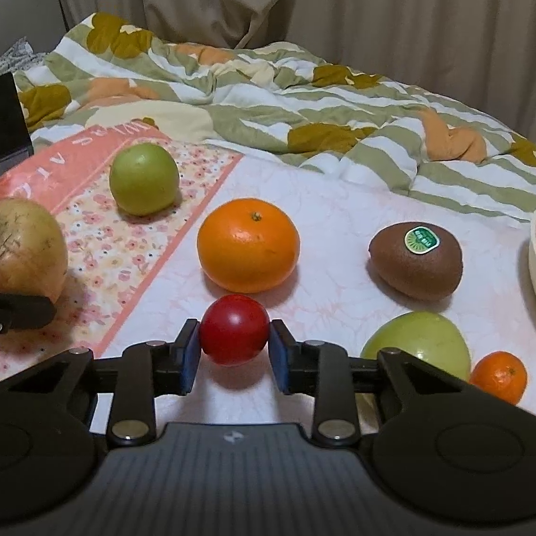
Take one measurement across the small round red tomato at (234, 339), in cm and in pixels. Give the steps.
Real size ~ 2.8 cm
Opposite edges: (234, 294), (234, 365)
Apparent size = 365 - 294 = 71 px
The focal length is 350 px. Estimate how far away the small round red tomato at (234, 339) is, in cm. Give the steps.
Depth = focal length * real size / apparent size = 350 * 2.8 / 71 = 13.8 cm
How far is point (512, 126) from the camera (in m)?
1.027
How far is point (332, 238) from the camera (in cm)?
23.9
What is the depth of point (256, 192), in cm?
27.5
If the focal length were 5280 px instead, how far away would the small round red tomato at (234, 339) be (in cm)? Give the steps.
Depth = focal length * real size / apparent size = 5280 * 2.8 / 71 = 208.2 cm
